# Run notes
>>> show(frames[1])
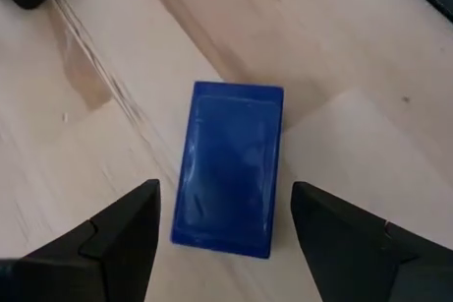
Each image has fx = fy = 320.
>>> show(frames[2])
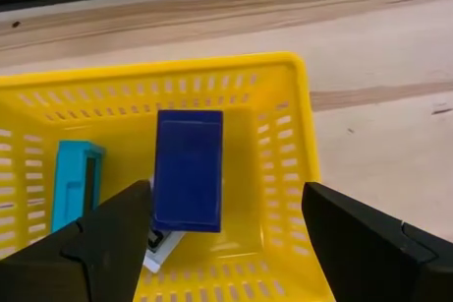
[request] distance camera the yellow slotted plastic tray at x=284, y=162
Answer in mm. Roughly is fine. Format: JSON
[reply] {"value_mm": 163}
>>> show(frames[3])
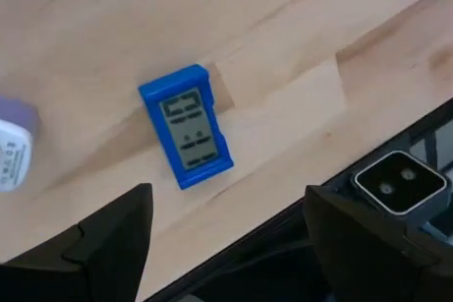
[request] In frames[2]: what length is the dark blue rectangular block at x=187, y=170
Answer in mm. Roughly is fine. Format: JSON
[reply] {"value_mm": 58}
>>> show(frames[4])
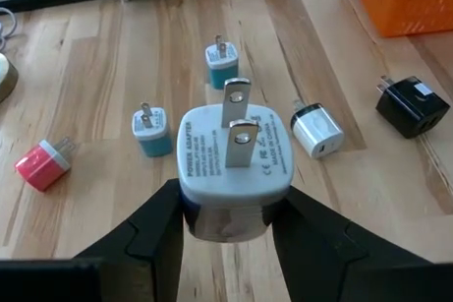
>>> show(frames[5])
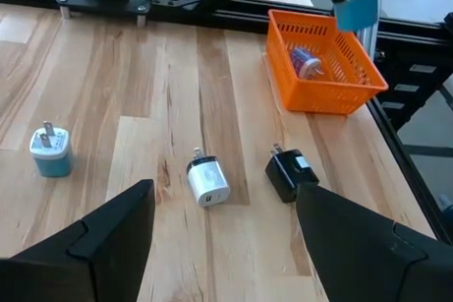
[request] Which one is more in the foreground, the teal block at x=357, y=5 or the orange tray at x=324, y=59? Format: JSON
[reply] {"value": "teal block"}
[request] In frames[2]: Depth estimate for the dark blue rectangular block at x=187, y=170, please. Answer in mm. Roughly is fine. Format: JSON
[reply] {"value_mm": 153}
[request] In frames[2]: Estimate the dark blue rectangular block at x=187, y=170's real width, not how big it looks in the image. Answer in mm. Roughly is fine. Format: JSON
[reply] {"value_mm": 32}
